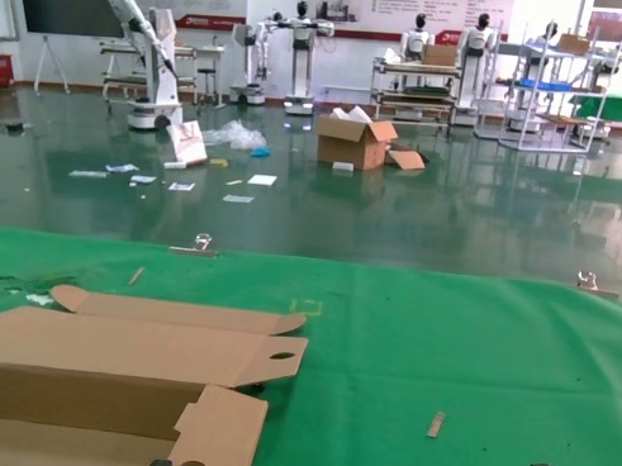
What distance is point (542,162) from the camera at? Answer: 4.55 meters.
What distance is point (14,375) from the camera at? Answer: 0.40 meters.
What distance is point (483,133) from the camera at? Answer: 5.35 meters.
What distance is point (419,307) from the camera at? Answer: 0.63 meters.
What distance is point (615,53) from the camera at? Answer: 4.76 meters.
